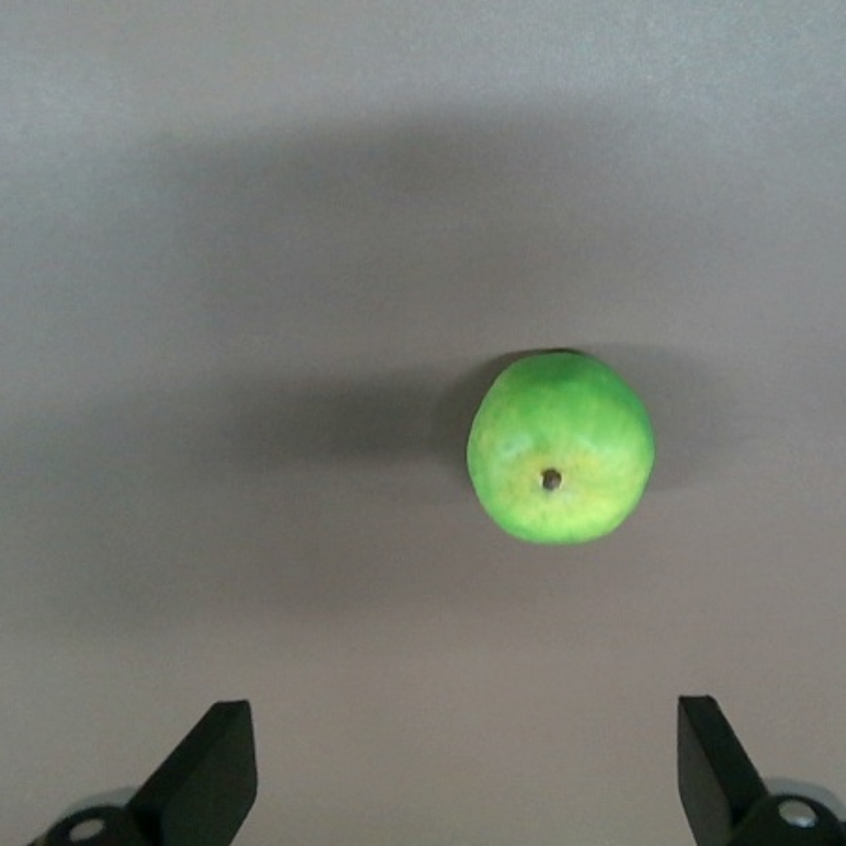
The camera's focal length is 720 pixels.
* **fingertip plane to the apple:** 13 cm
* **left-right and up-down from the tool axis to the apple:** right: 3 cm / up: 5 cm
